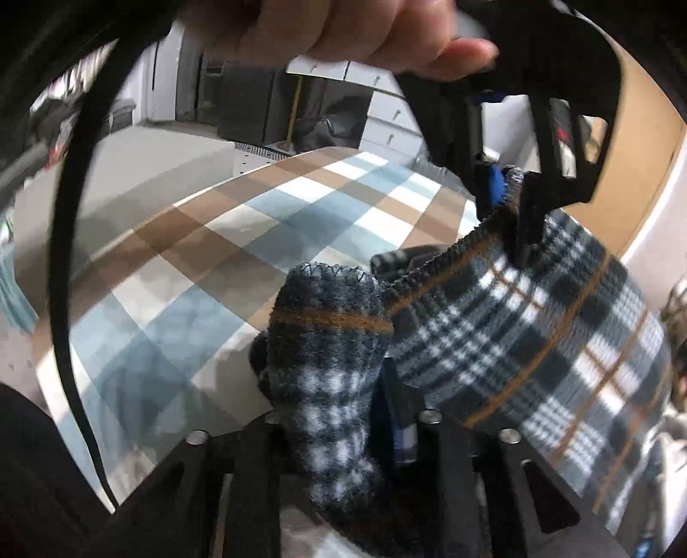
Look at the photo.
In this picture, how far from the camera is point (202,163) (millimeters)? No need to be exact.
It's roughly 295mm from the lens.
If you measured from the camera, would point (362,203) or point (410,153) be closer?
Pretty sure it's point (362,203).
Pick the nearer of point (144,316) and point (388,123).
I'd say point (144,316).
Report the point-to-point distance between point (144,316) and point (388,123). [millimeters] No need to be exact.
~1303mm
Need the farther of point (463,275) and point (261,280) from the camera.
Point (261,280).
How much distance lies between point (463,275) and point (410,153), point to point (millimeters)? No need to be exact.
Roughly 1249mm.
